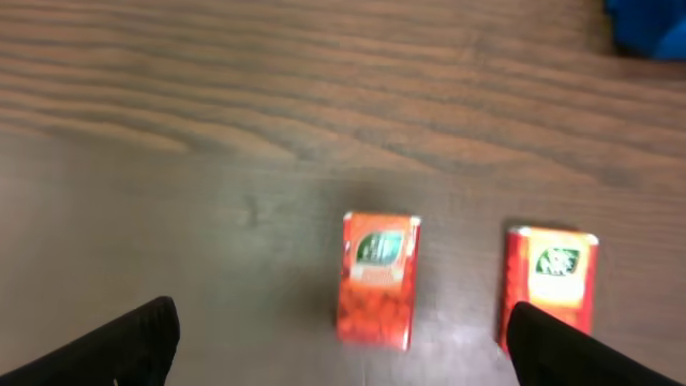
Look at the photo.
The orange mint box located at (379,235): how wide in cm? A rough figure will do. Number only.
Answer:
4
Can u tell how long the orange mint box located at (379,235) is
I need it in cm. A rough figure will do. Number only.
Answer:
6
